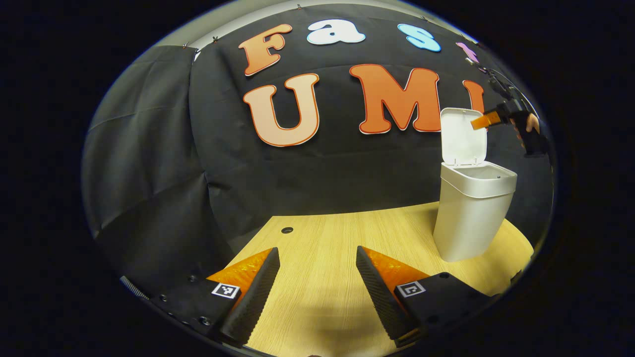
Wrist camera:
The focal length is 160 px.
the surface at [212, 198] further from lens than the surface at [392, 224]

yes

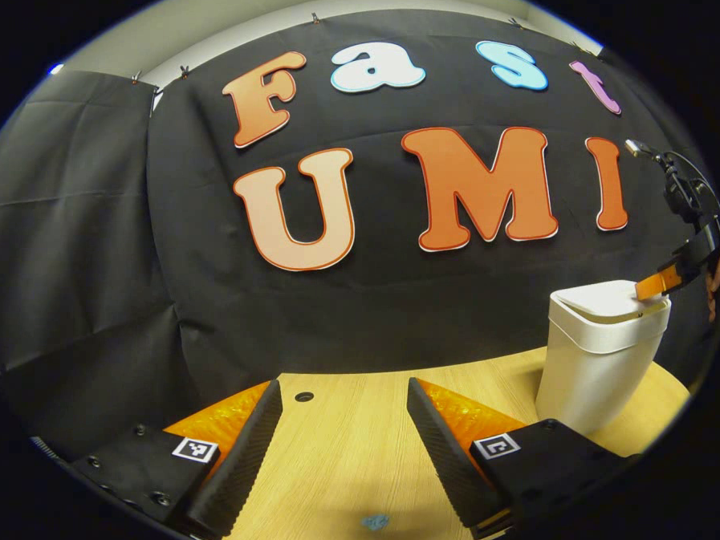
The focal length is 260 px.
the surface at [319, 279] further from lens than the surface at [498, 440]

yes

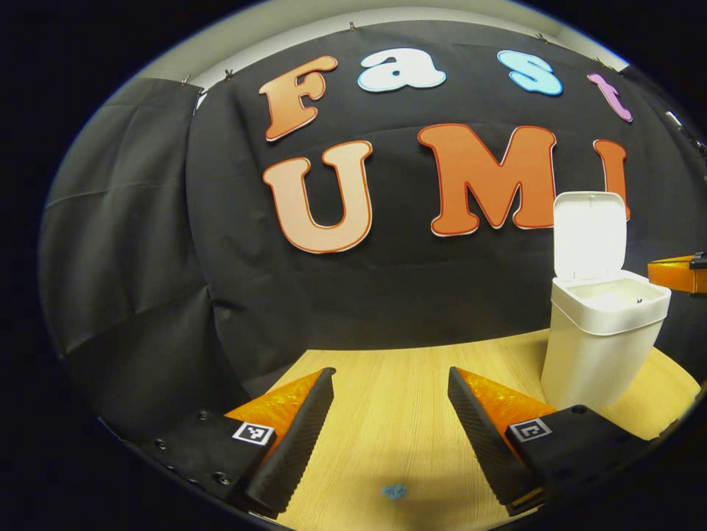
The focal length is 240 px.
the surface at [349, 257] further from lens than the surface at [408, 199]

yes

